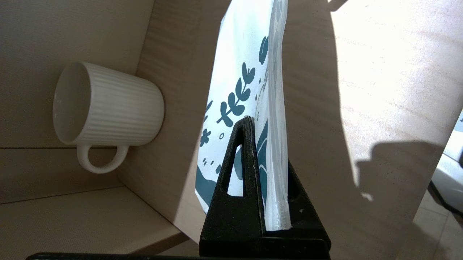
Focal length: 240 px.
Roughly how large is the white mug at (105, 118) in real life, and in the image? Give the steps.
True size: about 12.3 cm
Edge pixels: (90, 171), (119, 71)
Size in pixels = sqrt((119 - 90)^2 + (171 - 71)^2) = 104 px
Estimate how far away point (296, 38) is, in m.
0.213
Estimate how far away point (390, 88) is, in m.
0.174
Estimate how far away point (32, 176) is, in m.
0.278
